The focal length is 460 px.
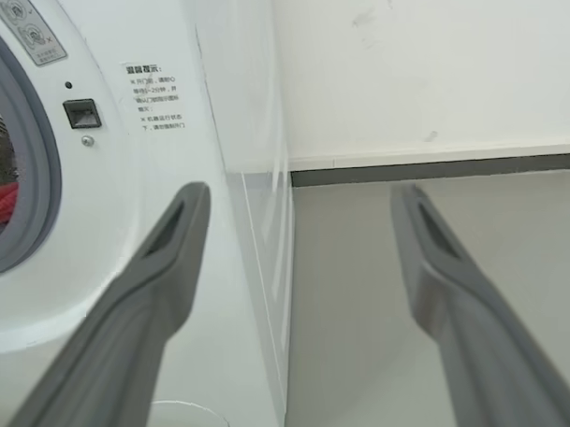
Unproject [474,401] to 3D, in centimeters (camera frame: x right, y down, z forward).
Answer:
(2.8, 2.8, 7.0)

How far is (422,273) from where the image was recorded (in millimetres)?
89

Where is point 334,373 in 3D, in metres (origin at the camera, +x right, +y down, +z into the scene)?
(0.072, 0.232, 0.696)

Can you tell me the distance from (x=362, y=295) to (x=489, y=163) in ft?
1.476

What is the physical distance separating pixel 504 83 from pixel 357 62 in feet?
0.988

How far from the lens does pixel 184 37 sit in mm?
276

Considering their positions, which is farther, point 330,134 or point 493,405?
point 330,134

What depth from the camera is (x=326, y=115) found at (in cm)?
96.5

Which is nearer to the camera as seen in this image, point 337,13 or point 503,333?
point 503,333

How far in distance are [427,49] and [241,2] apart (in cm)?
53.5

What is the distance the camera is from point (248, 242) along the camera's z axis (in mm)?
417

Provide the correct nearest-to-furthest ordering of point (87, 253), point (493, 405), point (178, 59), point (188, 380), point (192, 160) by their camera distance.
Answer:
1. point (493, 405)
2. point (178, 59)
3. point (192, 160)
4. point (87, 253)
5. point (188, 380)

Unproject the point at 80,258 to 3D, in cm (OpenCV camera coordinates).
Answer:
(-18.6, 4.0, 42.7)

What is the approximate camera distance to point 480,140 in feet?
3.196

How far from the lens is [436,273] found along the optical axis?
8.5cm

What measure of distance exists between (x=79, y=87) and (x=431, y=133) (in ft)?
2.628

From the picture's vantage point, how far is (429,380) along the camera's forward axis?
667mm

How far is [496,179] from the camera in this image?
1008 mm

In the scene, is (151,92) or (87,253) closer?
(151,92)

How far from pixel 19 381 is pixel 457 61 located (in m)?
0.868

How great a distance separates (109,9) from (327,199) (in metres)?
0.797

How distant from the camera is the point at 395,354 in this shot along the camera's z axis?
705mm

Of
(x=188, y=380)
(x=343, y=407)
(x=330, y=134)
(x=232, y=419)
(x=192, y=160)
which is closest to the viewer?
(x=192, y=160)
